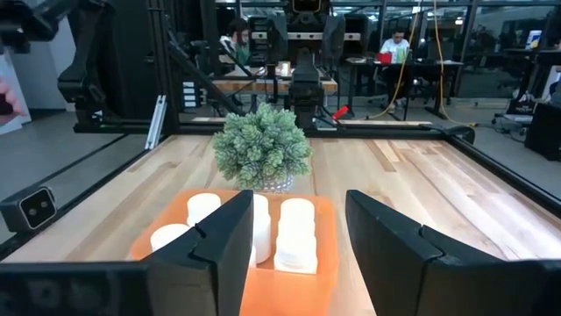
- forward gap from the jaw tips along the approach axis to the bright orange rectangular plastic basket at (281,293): 8.4 cm
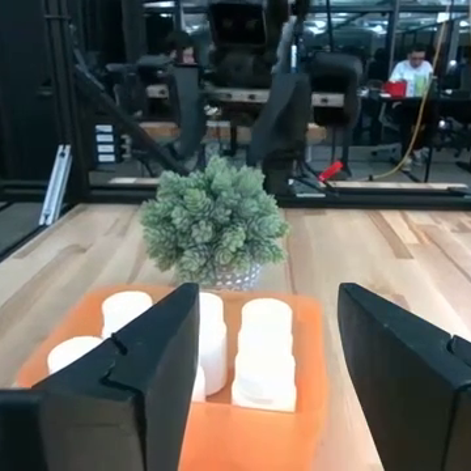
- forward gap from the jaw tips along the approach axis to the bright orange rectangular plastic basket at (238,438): 8.4 cm
